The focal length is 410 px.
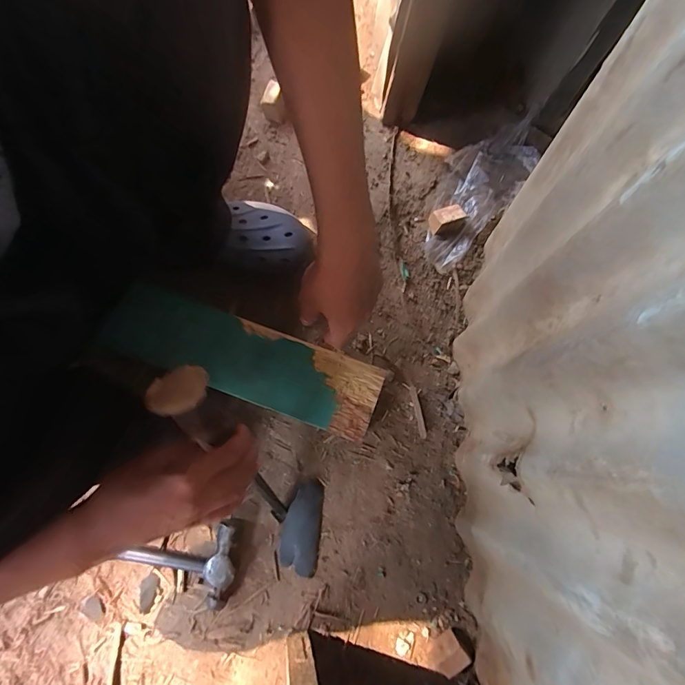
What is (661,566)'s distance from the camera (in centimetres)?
20.5

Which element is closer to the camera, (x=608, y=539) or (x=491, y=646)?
(x=608, y=539)

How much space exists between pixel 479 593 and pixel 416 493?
12.5 centimetres

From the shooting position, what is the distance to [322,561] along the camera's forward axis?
503 mm

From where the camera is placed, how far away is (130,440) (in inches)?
12.50

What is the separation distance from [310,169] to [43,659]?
25.30 inches

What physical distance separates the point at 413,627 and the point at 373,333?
0.36 metres

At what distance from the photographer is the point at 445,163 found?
605 mm

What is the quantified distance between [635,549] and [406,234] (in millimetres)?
475

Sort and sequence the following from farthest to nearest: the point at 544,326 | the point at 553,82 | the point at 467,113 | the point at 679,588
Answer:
the point at 467,113, the point at 553,82, the point at 544,326, the point at 679,588

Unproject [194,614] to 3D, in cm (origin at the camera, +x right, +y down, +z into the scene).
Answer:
(-18.1, 33.2, 49.6)

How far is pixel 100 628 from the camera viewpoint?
19.53 inches

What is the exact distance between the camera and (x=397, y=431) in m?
0.54

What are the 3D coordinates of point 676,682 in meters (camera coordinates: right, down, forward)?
(0.149, 0.152, 0.181)

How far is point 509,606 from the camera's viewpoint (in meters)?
0.37

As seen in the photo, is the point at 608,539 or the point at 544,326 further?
the point at 544,326

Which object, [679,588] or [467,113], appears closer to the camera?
[679,588]

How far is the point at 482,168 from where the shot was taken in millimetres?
599

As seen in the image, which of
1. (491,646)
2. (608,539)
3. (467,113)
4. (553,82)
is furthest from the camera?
(467,113)

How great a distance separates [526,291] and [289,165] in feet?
1.34

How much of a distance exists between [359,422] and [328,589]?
0.692 feet

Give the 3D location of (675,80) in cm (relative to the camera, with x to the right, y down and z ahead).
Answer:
(18.4, -14.4, 22.4)

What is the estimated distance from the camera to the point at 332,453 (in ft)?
1.74
